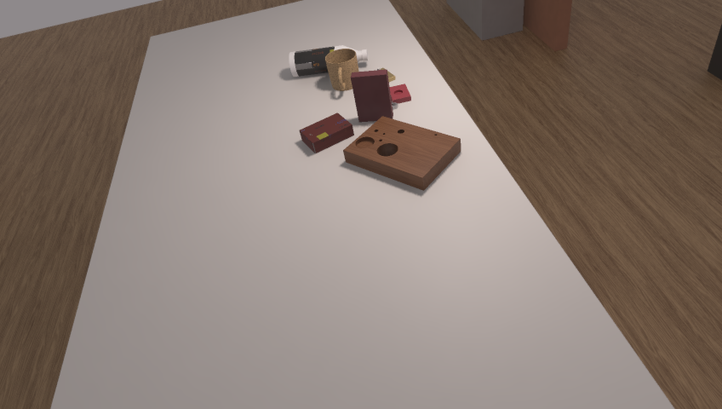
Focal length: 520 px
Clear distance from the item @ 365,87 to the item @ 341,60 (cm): 10
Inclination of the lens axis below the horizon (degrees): 41
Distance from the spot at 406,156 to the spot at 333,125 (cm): 22
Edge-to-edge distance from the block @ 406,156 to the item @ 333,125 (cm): 5
